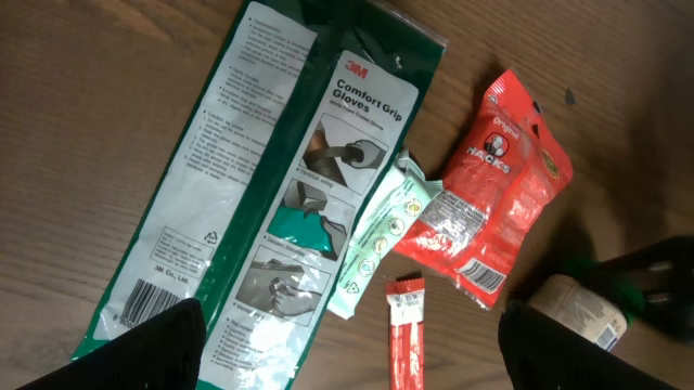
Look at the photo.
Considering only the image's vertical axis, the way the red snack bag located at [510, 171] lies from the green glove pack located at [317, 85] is down.
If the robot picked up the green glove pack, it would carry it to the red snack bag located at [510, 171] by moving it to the right in the frame.
